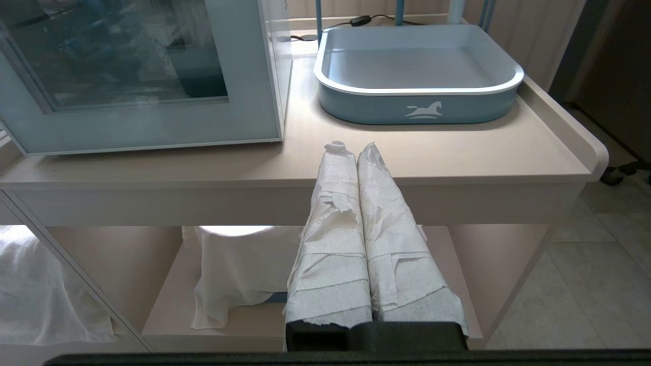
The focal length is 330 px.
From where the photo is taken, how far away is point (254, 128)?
472mm

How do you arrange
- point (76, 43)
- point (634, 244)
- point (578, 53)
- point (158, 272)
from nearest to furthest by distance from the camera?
1. point (76, 43)
2. point (158, 272)
3. point (634, 244)
4. point (578, 53)

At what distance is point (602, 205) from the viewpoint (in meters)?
1.545

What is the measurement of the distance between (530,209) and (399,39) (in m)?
0.484

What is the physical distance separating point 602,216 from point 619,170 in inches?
12.32

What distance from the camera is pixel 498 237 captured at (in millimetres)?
686

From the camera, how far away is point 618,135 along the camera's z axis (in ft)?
6.225

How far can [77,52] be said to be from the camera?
1.346 feet

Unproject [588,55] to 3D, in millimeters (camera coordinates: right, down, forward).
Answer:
(1614, -796, 2029)

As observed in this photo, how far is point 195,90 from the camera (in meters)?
0.446

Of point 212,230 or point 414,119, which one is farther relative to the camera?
point 212,230

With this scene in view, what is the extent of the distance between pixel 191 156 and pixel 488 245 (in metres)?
0.636

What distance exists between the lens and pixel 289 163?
1.535ft

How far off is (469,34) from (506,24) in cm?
30.2

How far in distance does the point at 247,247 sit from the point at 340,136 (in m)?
0.353

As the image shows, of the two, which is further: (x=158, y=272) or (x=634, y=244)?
(x=634, y=244)

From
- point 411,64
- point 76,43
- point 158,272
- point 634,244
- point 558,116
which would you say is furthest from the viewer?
point 634,244

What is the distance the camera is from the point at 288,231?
2.339 ft

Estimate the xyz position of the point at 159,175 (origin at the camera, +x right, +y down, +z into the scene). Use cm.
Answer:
(-23.3, -1.2, 45.9)

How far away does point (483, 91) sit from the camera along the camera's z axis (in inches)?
19.36

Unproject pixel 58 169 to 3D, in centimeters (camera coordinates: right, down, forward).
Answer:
(-39.2, -2.2, 47.9)

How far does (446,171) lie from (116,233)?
68.9 cm

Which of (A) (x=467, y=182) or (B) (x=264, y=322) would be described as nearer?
(A) (x=467, y=182)
